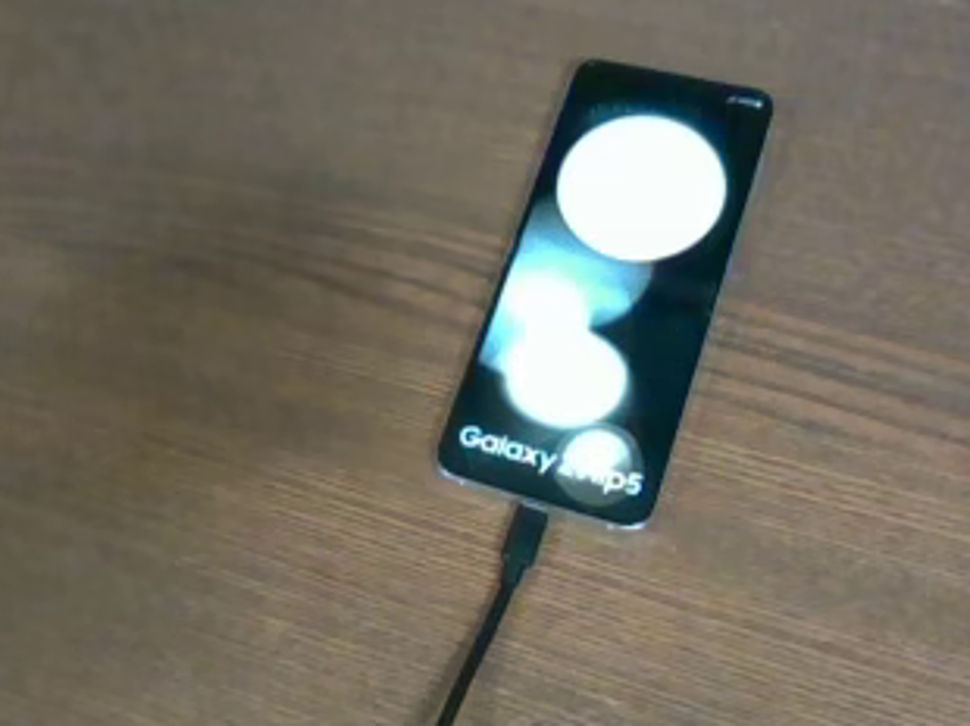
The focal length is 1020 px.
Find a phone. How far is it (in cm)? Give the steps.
Position in the image: (596, 333)
Endpoints: (512, 255), (712, 316)
Span in pixels = sqrt((712 - 512)^2 + (316 - 255)^2) = 209 px
Physical span ≈ 7.0 cm
Depth = focal length * physical span / span in pixels = 1020 * 7.0 / 209 = 34.2 cm
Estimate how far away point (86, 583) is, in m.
0.344
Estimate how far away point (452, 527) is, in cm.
33.1
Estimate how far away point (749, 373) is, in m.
0.331
